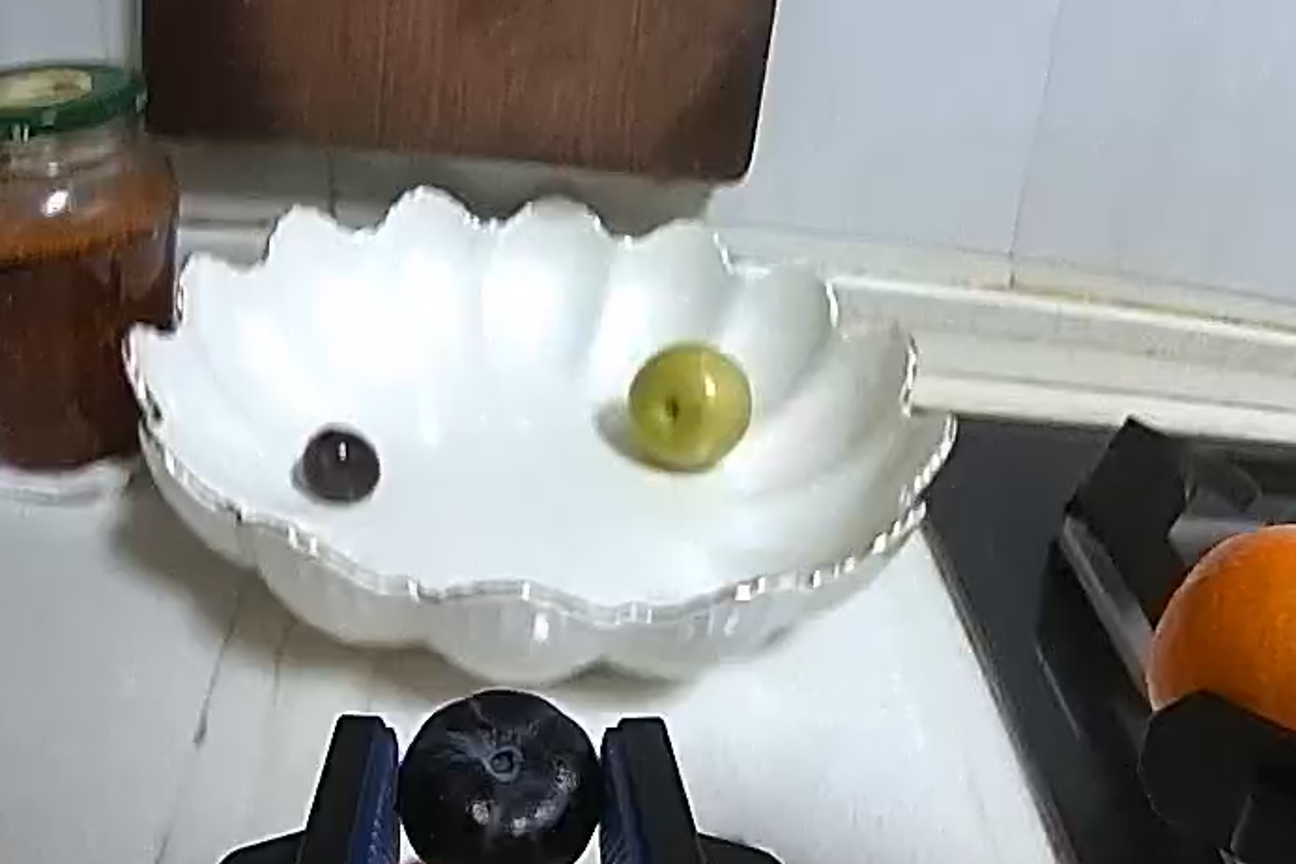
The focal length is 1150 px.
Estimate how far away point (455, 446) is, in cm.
45.5
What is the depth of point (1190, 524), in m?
0.392
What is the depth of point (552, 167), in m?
0.488
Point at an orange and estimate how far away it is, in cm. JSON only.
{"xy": [1283, 642], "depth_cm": 13.1}
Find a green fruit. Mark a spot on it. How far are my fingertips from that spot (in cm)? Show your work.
Where the fingertips would meet: at (494, 756), depth ≈ 13.1 cm
Green fruit: at (691, 404), depth ≈ 42.5 cm
Forward = object depth − fingertip depth = 42.5 − 13.1 = 29.4 cm
Right of the fingertips ≈ 7.3 cm
Down from the fingertips ≈ -5.4 cm
Total distance = √(forward² + right² + down²) = √(29.4² + 7.3² + (-5.4)²) = 30.8 cm
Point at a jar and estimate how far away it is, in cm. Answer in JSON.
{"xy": [49, 264], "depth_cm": 37.7}
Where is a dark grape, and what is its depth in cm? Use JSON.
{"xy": [339, 466], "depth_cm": 40.5}
